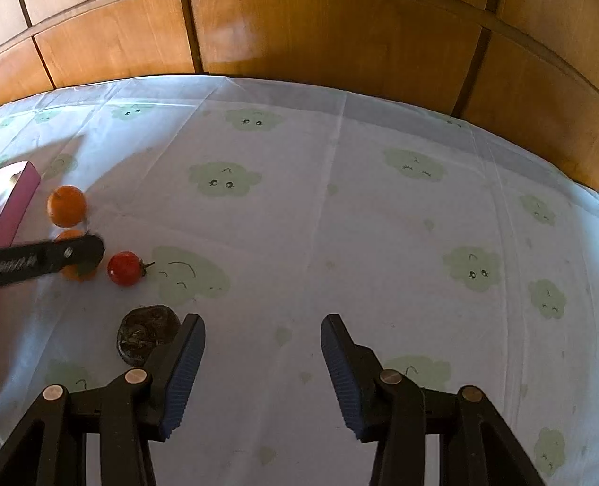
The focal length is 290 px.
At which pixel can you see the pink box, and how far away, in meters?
(18, 206), 0.197 meters

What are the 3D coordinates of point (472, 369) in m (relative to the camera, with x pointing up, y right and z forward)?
(-0.093, 0.133, 0.176)

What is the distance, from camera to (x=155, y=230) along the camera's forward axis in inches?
8.47

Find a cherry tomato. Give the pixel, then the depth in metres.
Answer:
[125,268], 0.175 metres

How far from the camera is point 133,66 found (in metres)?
0.36

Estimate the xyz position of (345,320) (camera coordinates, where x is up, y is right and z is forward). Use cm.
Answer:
(-5.3, 3.2, 19.1)

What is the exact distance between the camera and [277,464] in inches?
5.42

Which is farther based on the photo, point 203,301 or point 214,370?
point 203,301

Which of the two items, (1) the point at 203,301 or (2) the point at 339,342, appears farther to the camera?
(1) the point at 203,301

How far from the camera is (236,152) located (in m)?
0.27

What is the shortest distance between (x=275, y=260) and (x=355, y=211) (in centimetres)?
8.1

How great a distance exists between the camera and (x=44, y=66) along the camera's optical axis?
340 mm

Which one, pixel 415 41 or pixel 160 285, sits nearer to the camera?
pixel 160 285

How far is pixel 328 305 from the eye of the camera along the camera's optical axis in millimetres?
196

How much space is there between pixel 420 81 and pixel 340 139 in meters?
0.16

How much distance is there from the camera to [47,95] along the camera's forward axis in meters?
0.36

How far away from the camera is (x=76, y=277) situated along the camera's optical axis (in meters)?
0.17

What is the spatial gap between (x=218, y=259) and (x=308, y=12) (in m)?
0.31

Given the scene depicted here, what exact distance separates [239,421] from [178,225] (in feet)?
0.51
